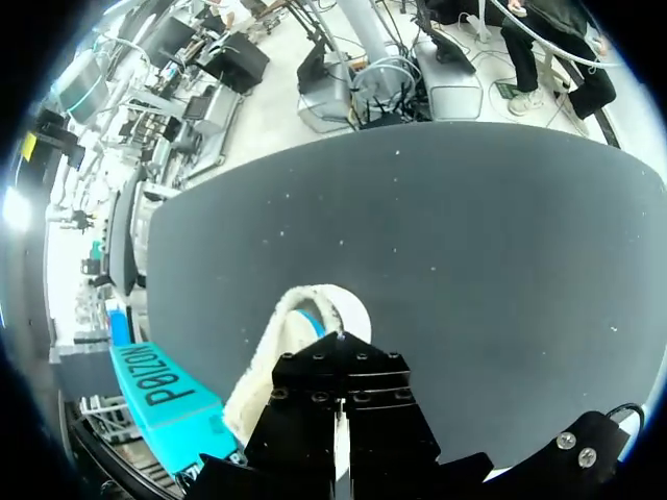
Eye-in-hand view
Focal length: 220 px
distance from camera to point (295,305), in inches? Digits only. 6.5
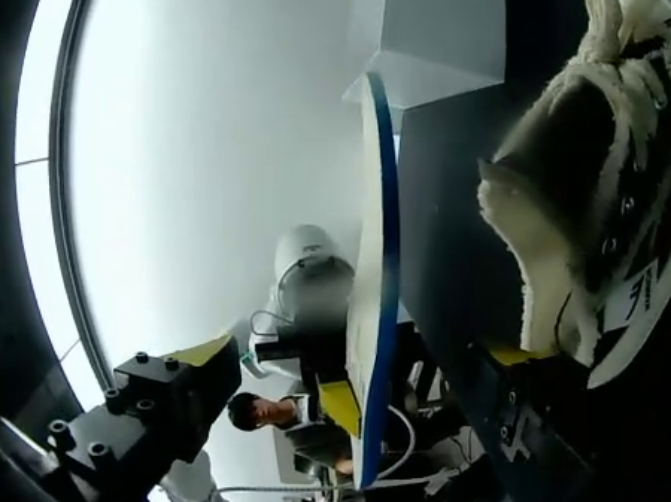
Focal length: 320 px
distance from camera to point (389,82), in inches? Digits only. 14.8
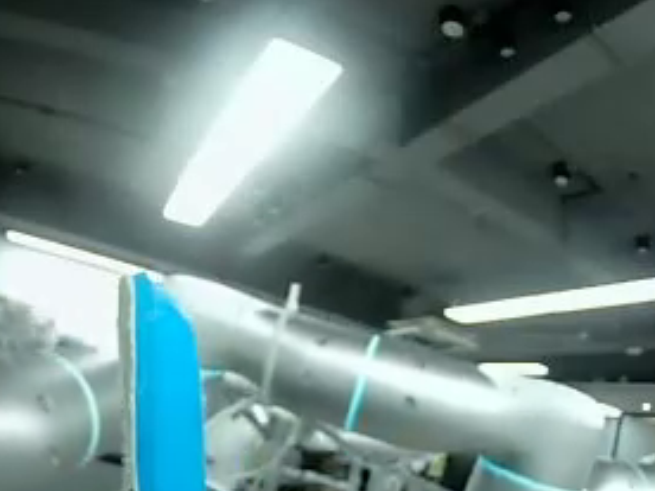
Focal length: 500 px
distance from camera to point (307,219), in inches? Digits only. 142.2
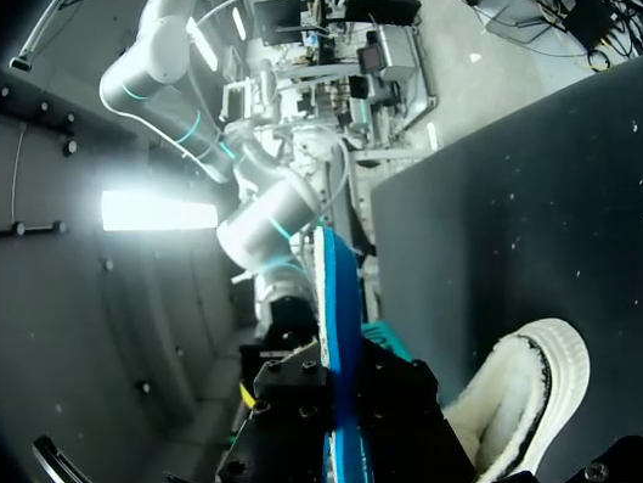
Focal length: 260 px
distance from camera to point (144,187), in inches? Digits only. 94.8
